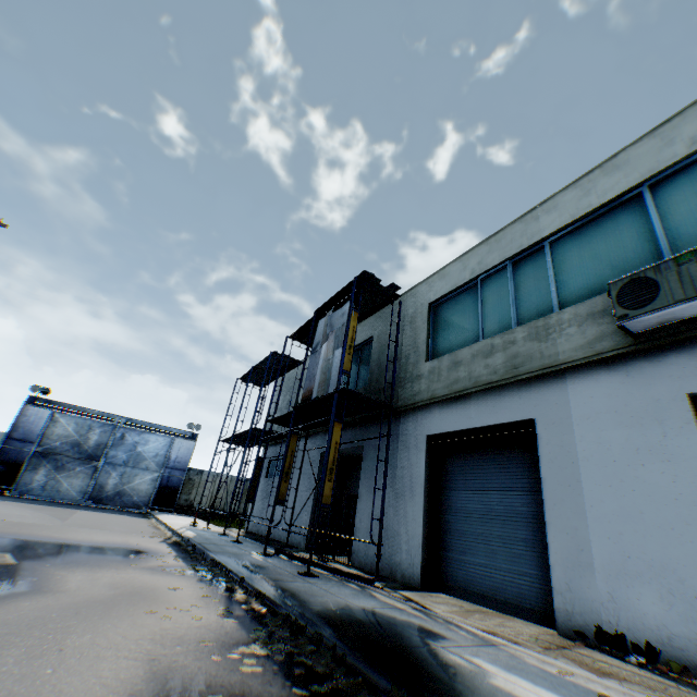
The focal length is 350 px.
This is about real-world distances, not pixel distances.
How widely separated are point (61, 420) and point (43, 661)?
28.2 metres

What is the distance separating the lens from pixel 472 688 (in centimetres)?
338

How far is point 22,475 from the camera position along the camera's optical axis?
23000 mm

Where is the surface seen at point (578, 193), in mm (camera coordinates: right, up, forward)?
(5871, 3956, 8883)

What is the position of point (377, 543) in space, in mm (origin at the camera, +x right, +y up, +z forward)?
(790, -5351, 9539)

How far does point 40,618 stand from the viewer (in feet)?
13.2

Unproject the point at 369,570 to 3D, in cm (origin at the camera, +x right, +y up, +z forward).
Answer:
(66, -686, 1079)

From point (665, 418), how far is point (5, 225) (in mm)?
18697

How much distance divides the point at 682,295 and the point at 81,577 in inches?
436

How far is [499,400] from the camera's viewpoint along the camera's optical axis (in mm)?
8945

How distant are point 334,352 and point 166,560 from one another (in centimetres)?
725

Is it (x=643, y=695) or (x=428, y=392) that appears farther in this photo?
(x=428, y=392)

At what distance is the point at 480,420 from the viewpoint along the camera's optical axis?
921 centimetres

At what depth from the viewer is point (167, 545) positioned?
36.9 feet

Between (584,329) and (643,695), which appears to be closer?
(643,695)

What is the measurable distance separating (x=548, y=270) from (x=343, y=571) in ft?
30.2

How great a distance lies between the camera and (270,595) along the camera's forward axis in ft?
19.2

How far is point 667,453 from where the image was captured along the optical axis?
19.1 feet

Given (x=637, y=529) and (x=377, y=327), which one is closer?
(x=637, y=529)

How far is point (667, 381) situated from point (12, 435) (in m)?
33.2

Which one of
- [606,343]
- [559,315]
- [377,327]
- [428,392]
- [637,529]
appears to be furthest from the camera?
[377,327]

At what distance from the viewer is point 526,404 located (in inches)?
325

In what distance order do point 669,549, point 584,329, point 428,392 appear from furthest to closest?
point 428,392
point 584,329
point 669,549
